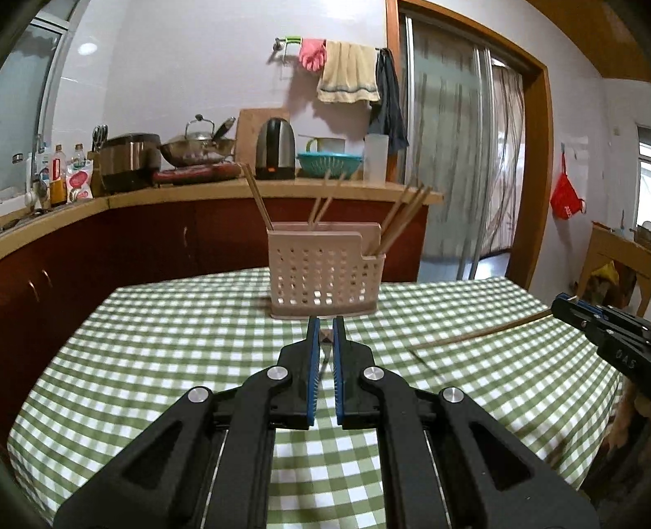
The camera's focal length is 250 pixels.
| the surface at column 183, row 149 camera depth (cm) | 75.3 |
| the surface at column 365, row 266/the surface at column 238, row 218 closer to camera | surface at column 365, row 266 |
| estimated 3D distance, the surface at column 183, row 149 to the surface at column 506, row 291 (cm) | 111.4 |
| nearest pick (the surface at column 506, row 291, the surface at column 528, row 210) | surface at column 506, row 291 |
